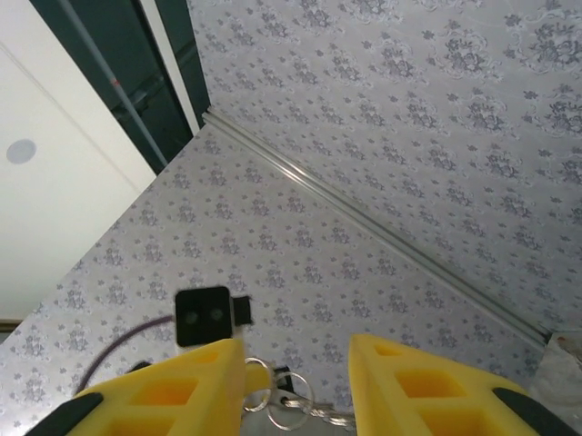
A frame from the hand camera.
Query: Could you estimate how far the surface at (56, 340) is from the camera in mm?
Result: approximately 739 mm
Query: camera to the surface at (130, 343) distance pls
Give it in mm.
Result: approximately 746 mm
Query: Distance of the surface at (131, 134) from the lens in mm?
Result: approximately 2658 mm
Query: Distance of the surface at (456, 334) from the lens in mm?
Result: approximately 793 mm
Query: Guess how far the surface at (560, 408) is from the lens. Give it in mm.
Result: approximately 617 mm
